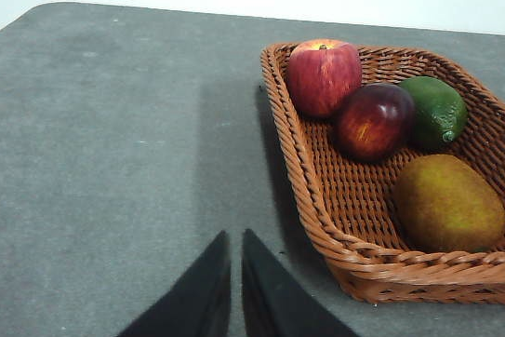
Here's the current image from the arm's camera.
Which way should the end effector shift to line up with the brownish-orange fruit at pixel (449, 203), left or right? Return JSON. -> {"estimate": "right"}
Is the gap between the fingertips and the wicker basket at pixel (323, 215) smaller than 10 in? Return JSON. -> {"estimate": true}
What forward distance along the tool axis separates the fingertips from the brownish-orange fruit at pixel (449, 203)? Answer in inches. Roughly is fine. Return JSON. -> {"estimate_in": 5}
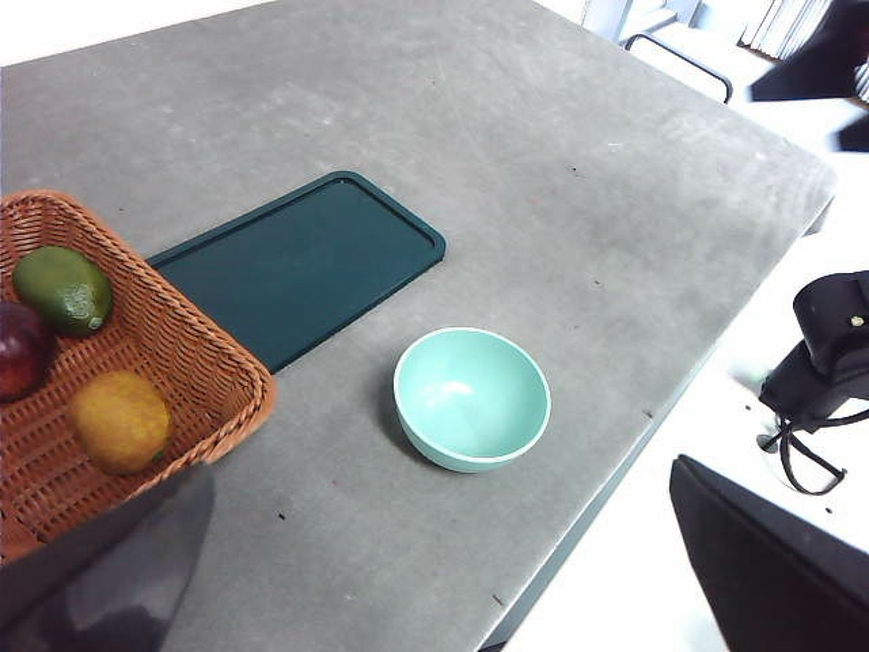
Which way should the end effector shift to line up with the brownish-orange fruit at pixel (120, 420), left or right? Return JSON. -> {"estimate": "left"}
Is the gap between the fingertips and the green fruit at pixel (63, 288) smaller than 20 in? Return JSON. -> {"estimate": true}
What forward distance along the tool axis separates the fingertips from the brownish-orange fruit at pixel (120, 420)? Answer in inches. Roughly is fine. Return JSON. -> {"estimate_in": 10}
